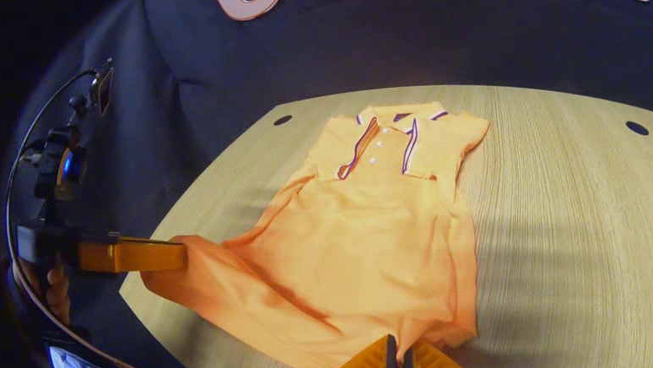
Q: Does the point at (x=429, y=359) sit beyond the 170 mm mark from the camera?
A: No
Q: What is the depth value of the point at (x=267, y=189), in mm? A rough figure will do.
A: Approx. 445 mm
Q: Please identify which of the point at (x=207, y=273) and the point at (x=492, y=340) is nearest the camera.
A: The point at (x=492, y=340)
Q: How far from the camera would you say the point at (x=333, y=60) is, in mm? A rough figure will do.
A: Approx. 642 mm
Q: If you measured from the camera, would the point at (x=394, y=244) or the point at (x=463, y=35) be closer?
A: The point at (x=394, y=244)
